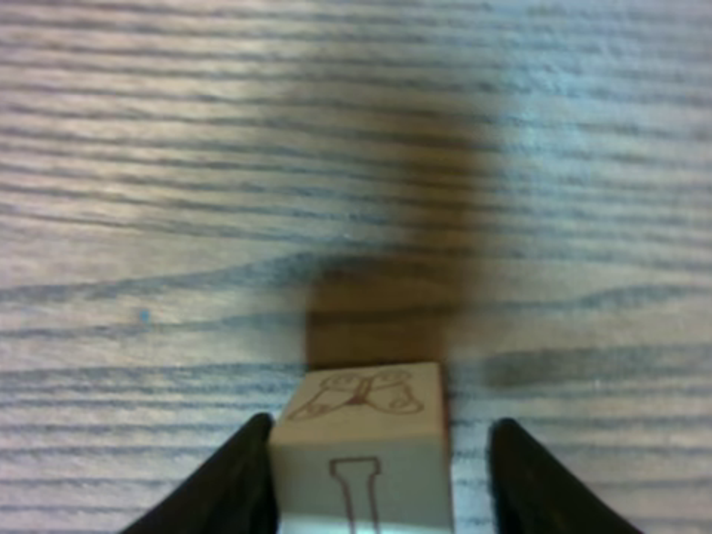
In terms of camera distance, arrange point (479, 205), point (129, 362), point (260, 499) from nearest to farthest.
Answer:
point (260, 499) < point (479, 205) < point (129, 362)

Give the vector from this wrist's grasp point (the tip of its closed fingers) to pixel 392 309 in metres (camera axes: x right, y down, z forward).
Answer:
(0.000, -0.025, 0.011)

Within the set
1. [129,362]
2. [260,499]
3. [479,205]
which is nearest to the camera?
[260,499]

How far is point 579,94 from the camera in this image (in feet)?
0.299

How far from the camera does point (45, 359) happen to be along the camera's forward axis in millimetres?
122

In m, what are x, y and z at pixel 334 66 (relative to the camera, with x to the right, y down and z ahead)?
(-0.004, -0.040, 0.097)

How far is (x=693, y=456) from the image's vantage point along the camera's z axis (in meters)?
0.103

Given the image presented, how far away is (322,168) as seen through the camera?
102 millimetres

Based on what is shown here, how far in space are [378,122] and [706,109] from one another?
0.212 ft

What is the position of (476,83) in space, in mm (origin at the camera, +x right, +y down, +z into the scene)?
(24, -36, 94)

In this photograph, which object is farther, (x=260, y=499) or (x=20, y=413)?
(x=20, y=413)

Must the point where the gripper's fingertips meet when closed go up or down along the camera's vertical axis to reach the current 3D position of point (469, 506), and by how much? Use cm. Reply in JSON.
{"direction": "down", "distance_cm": 2.3}

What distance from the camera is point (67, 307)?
0.118m

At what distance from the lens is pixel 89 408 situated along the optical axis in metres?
0.123

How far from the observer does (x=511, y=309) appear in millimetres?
102

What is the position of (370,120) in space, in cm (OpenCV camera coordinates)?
(0.3, -3.0, 9.8)

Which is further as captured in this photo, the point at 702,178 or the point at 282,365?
the point at 282,365

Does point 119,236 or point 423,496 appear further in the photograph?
point 119,236

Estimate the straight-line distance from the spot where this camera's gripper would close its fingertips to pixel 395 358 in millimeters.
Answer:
20

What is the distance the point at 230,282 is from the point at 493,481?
69mm

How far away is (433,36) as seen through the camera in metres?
0.093

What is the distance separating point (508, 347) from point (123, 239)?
8.9 cm

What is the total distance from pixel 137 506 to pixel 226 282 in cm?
6.6

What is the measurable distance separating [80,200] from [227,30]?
5.0cm

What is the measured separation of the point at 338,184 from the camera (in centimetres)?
10.2

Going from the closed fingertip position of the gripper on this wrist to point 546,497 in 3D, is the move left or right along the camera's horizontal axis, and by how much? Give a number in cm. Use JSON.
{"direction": "right", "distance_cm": 1.7}
